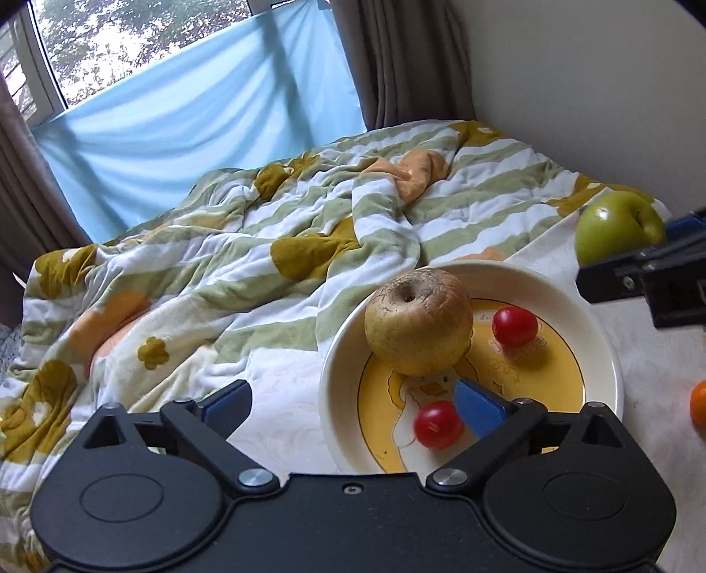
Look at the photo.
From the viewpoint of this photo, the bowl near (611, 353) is 164 mm away.
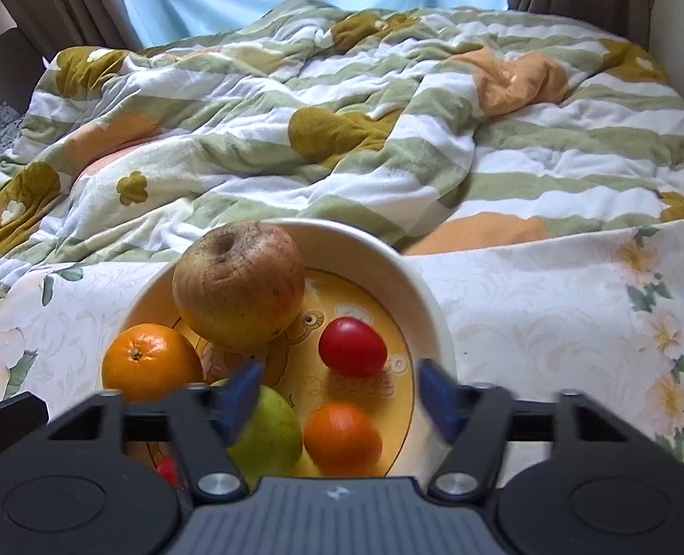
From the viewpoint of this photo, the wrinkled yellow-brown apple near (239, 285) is 184 mm away.
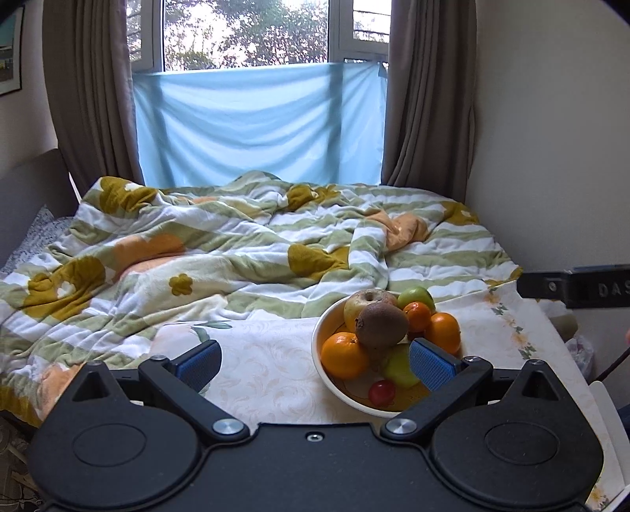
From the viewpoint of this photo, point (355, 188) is 1250 mm away.
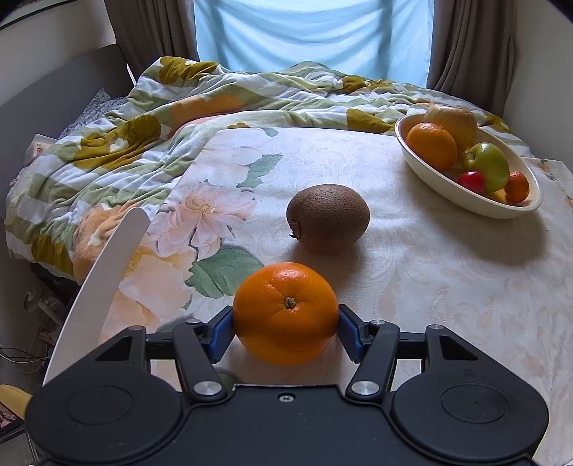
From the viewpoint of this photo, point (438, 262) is 187 mm away.
